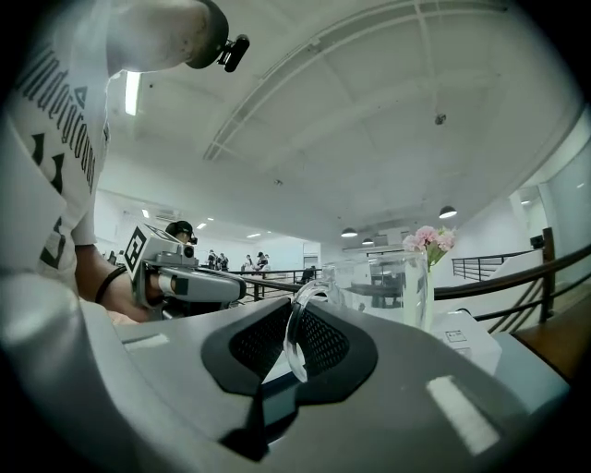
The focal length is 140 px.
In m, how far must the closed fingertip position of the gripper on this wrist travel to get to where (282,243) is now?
5.461

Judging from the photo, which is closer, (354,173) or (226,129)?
(226,129)

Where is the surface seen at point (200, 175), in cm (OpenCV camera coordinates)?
(-207.8, -121.4, 254.0)

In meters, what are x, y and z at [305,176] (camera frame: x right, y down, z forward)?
(0.216, -1.523, 3.680)

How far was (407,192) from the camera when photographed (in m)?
3.867

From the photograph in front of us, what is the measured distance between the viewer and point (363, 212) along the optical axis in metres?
5.395

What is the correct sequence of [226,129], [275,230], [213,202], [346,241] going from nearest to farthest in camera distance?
[226,129] → [213,202] → [275,230] → [346,241]

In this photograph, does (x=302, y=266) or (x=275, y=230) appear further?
(x=302, y=266)

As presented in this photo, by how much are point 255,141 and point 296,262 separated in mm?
4367

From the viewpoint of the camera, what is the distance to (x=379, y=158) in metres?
2.848

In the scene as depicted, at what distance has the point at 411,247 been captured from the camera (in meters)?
0.315

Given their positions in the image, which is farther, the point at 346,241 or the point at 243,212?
the point at 346,241

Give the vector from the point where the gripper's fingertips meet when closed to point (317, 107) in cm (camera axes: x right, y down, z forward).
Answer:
(33.8, -213.1, 175.0)

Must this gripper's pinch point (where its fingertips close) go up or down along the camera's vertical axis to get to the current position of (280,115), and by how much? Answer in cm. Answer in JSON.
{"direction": "up", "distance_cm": 207.9}

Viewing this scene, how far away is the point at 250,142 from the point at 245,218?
1.748 metres

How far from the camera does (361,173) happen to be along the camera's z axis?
342.1cm

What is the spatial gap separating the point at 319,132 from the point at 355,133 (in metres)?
0.728

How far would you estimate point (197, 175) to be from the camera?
2.484 metres

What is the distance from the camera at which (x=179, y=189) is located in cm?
227.7

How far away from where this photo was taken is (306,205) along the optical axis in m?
4.694

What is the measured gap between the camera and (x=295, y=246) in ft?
18.452

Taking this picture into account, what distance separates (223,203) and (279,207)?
61.37 inches

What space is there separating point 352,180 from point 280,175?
80.76 inches

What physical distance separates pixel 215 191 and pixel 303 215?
2767 mm

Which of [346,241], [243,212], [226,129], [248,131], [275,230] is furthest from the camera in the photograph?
[346,241]

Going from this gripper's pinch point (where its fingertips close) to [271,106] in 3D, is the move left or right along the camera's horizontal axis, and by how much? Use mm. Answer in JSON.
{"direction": "left", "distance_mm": 427}

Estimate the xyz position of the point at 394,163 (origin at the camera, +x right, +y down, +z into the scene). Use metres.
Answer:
(2.469, -1.732, 2.910)
